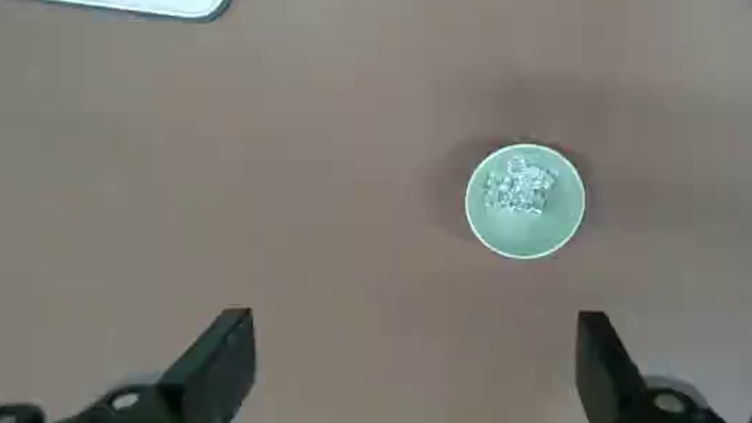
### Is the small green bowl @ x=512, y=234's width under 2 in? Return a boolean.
False

